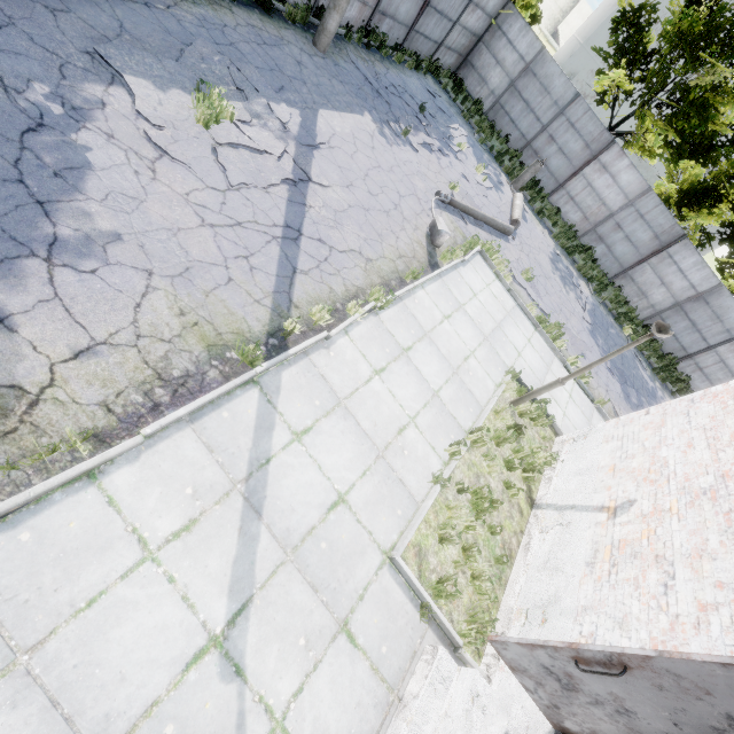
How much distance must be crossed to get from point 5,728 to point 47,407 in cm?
240

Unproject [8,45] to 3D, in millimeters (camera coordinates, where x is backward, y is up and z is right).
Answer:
(-4984, 4369, -4868)

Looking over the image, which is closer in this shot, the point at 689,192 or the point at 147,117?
the point at 147,117

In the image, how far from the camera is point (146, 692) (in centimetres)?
307

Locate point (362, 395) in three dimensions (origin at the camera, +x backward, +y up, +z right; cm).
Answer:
(-596, -46, -7)

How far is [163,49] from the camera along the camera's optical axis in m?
6.84

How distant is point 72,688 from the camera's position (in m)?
2.84

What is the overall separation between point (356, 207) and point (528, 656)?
8.27 m

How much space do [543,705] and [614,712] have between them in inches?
30.7

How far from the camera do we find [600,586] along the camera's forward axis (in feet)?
16.0

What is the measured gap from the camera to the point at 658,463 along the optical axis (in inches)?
241

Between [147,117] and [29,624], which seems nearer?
[29,624]

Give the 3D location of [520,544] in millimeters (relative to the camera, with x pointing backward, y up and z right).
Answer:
(-6598, -3185, 2752)

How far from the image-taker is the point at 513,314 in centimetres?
1088

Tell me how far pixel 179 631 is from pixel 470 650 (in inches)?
141

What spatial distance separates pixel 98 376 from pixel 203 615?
2.63 meters

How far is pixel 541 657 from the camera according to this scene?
11.4 ft

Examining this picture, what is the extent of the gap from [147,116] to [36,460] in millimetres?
5478

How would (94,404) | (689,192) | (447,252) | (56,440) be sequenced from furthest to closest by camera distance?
(689,192), (447,252), (94,404), (56,440)

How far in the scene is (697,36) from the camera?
1711 cm

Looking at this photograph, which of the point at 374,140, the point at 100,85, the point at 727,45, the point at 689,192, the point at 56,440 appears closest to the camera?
the point at 56,440

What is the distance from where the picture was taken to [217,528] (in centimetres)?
390

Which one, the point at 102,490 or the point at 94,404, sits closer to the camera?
the point at 102,490
